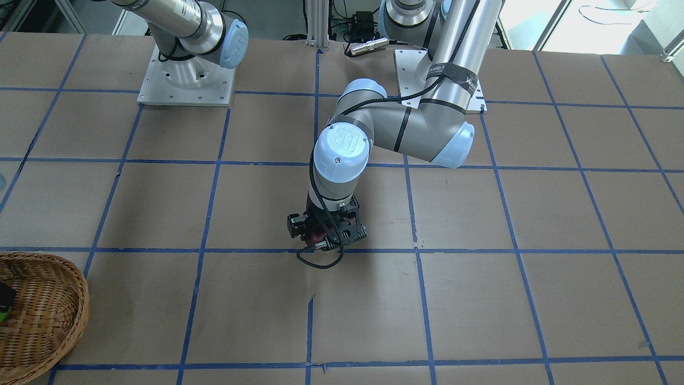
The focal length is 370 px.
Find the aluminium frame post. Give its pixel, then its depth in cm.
(318, 10), 108.9 cm
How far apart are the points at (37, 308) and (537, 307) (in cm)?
103.8
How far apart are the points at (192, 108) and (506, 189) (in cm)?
87.8
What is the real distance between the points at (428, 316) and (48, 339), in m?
0.754
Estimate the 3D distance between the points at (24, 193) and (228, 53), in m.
0.594
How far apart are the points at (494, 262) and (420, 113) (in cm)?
46.1
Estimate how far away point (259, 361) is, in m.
0.732
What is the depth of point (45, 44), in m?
1.151
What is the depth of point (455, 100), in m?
0.563
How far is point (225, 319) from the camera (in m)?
0.770
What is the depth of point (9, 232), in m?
0.838
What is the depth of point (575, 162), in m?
1.012
